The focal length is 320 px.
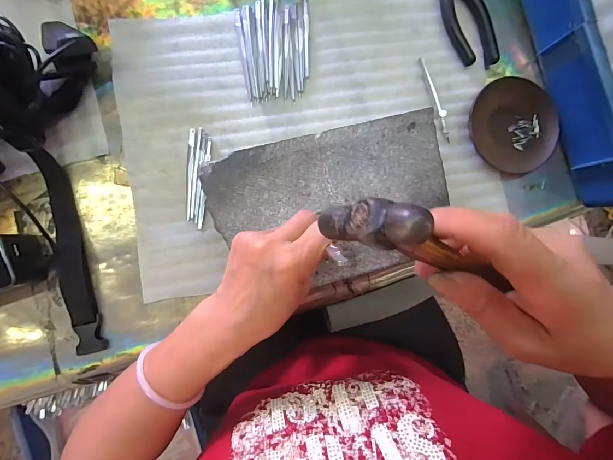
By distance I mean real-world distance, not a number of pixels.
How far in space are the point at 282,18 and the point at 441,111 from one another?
21.9cm

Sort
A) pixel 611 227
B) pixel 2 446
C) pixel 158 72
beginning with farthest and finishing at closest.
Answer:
pixel 611 227
pixel 2 446
pixel 158 72

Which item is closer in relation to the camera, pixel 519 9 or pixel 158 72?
pixel 158 72

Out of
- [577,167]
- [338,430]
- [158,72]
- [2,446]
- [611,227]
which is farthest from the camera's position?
[611,227]

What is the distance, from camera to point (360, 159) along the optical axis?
0.325 m

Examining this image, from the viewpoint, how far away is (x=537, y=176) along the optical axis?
403 millimetres

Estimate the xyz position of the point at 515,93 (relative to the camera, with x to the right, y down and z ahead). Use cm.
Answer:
(26.0, -17.1, 39.4)

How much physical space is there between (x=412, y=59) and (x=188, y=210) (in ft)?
1.075

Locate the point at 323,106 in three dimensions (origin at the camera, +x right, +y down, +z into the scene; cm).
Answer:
(2.0, -14.9, 38.0)

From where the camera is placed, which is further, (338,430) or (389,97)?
(389,97)

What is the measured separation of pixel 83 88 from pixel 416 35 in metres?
0.393

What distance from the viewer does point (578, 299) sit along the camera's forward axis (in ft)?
0.446

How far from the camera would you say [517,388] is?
0.986 m

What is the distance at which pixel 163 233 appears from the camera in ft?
1.173

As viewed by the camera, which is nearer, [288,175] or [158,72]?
[288,175]

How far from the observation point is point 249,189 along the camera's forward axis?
31.4cm

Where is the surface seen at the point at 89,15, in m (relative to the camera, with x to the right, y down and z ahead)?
(-0.245, -0.242, 0.357)

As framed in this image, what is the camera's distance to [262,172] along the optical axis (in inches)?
12.40

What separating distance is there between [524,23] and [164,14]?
0.444 metres

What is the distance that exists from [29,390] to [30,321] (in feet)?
0.252

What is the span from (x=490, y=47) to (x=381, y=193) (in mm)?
251

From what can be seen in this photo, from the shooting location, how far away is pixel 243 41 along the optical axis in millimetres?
365

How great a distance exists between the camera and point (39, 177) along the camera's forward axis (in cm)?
34.8
